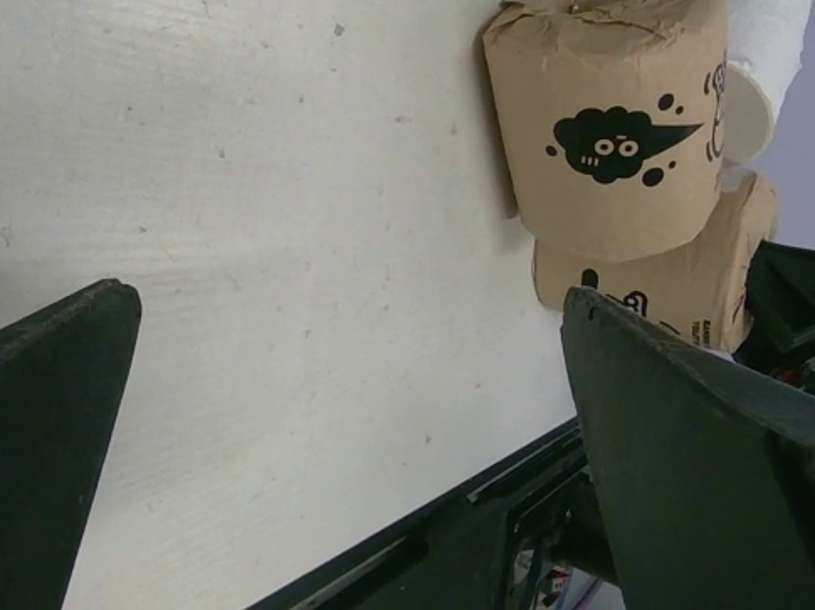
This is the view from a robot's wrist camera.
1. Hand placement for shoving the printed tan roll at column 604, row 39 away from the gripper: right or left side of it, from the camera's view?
Left
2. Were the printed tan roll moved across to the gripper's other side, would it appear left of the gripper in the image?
Yes
